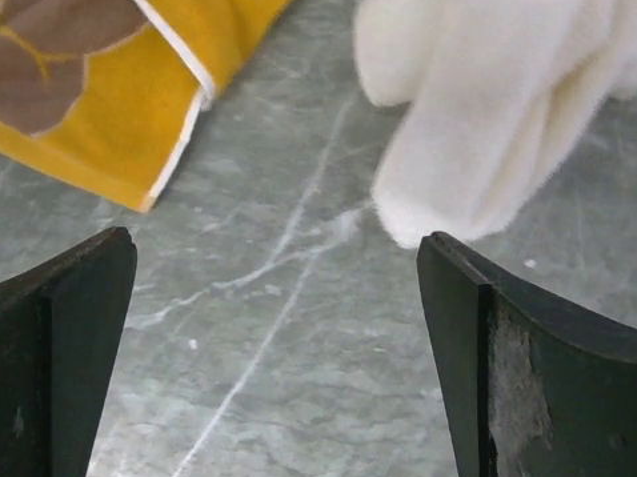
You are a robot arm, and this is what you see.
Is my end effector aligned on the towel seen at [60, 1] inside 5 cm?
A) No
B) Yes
A)
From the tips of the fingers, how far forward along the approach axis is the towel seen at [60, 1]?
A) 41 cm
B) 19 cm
B)
